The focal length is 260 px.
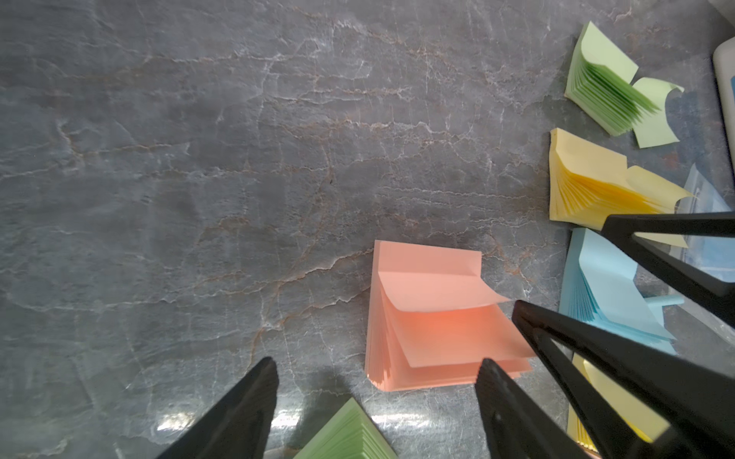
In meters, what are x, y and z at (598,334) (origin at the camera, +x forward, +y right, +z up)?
(0.105, 0.092, -0.041)

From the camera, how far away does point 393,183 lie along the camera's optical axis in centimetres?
17.0

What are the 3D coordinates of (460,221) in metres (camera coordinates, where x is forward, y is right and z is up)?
(0.186, 0.063, 0.004)

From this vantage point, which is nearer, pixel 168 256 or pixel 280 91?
pixel 168 256

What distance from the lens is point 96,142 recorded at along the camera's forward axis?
119mm

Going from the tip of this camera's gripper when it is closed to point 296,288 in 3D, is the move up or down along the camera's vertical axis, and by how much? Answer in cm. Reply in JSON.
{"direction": "up", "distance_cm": 1.8}

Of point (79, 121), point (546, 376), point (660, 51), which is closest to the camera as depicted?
point (79, 121)

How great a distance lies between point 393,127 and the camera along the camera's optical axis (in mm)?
173

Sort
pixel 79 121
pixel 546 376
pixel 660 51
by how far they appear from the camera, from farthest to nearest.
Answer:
pixel 660 51 > pixel 546 376 > pixel 79 121

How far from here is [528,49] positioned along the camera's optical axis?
0.735 ft

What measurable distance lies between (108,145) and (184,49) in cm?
5.9

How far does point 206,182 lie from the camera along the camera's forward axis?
133 mm

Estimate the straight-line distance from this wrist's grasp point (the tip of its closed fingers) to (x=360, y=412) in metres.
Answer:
0.067

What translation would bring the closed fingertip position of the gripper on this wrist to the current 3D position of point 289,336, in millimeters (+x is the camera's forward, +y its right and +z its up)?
(47, -46, -6)

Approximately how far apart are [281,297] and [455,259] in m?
0.111

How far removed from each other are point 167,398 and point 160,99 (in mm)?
137

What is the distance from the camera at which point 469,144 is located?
0.194 metres

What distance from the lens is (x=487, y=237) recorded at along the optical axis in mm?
195

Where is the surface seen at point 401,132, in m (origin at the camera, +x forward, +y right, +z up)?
(0.174, 0.019, 0.060)

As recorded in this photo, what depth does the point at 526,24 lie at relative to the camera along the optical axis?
0.739 ft

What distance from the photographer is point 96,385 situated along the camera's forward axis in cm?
11.3

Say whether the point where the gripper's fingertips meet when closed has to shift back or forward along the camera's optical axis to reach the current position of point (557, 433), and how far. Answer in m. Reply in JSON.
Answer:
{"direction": "back", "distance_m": 0.034}

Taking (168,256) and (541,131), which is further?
(541,131)

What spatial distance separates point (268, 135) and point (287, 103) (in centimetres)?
2.1

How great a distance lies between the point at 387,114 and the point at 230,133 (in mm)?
96

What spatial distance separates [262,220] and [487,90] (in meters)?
0.191

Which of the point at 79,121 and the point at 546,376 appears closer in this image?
the point at 79,121
